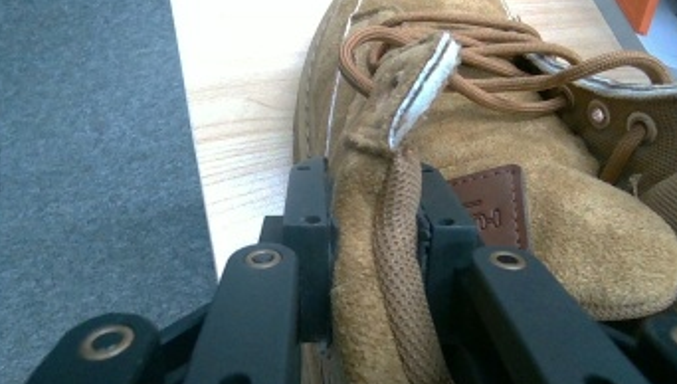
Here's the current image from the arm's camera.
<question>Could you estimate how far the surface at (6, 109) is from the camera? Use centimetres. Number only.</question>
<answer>85.9</answer>
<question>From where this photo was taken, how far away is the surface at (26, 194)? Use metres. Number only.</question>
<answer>0.805</answer>
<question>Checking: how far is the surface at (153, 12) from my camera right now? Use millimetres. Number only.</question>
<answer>998</answer>
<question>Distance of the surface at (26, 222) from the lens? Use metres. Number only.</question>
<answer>0.788</answer>
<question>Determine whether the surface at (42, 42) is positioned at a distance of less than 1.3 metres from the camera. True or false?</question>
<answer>True.</answer>
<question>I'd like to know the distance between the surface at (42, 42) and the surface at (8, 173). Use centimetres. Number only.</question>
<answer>30.9</answer>
